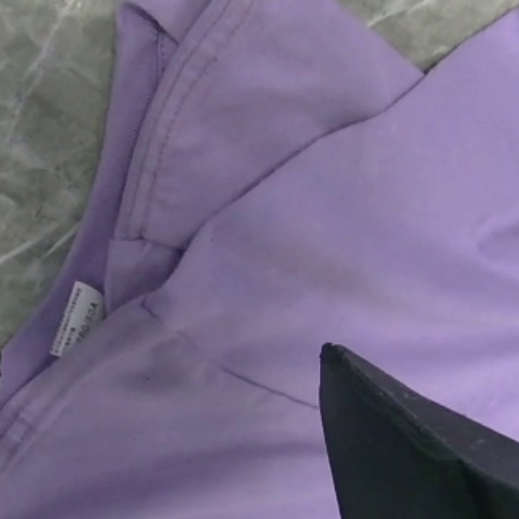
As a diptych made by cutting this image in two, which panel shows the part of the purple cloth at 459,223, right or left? Right.
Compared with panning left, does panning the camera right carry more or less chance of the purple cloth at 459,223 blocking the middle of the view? More.
